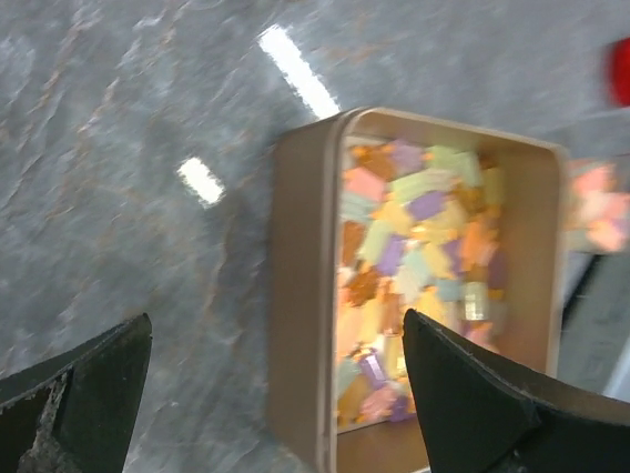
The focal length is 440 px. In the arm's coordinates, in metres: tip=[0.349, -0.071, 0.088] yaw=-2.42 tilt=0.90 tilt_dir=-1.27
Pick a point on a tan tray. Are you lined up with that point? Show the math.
Tan tray: pixel (362, 460)
Spot straight below the gripper: (204, 293)
Error right in the picture ≈ 0.077 m
Error up in the picture ≈ -0.093 m
Picture right, in the arm's axes = (cos(yaw), sin(yaw)) = (cos(-2.42), sin(-2.42)) = (-0.751, -0.661)
Picture up, in the arm's axes = (-sin(yaw), cos(yaw)) = (0.661, -0.751)
Move = error right · picture right + error up · picture up = 0.077 · (-0.751, -0.661) + (-0.093) · (0.661, -0.751) = (-0.119, 0.019) m
Target = tip + move = (0.349, -0.071) + (-0.119, 0.019) = (0.230, -0.052) m
Distance to move = √((-0.119)² + 0.019²) = 0.121 m
Lined up (within 0.02 m)? 0.121 ≥ 0.02, so no
